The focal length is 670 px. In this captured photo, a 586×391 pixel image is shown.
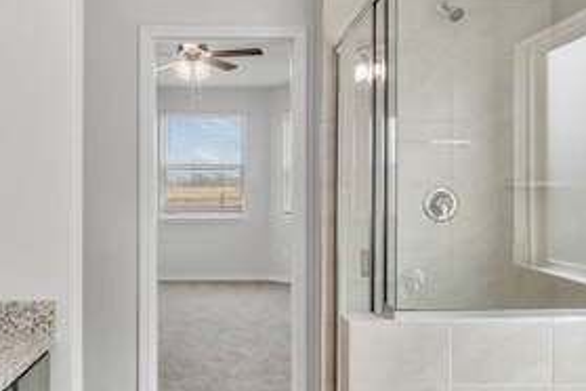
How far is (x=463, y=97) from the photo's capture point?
2437 millimetres

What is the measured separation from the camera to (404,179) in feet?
7.49

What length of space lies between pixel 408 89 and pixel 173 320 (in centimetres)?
469

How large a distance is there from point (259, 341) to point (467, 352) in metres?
3.87

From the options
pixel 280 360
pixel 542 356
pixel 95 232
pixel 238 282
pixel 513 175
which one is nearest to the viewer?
pixel 542 356

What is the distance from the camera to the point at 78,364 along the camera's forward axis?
217cm

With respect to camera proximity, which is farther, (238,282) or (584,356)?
(238,282)

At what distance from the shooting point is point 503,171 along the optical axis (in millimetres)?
2427

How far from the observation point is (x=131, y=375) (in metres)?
3.31

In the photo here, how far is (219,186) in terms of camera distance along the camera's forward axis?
8771 mm

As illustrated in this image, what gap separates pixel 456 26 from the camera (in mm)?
2403

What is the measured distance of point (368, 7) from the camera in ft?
8.36

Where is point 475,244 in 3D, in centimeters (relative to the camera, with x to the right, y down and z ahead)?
(60, 17, 230)

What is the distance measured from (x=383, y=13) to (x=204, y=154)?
651cm

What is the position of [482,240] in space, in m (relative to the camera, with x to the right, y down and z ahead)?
(0.63, 0.16, 2.32)

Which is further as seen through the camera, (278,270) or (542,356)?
(278,270)

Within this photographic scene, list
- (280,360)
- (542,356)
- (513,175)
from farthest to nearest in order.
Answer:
(280,360)
(513,175)
(542,356)

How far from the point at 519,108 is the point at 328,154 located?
990 millimetres

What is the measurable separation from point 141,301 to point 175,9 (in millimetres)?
1482

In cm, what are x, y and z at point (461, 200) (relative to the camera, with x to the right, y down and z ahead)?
(56, 2, 235)

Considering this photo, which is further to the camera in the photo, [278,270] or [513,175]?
[278,270]

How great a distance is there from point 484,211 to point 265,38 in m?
1.61

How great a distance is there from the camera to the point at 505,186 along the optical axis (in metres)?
2.43
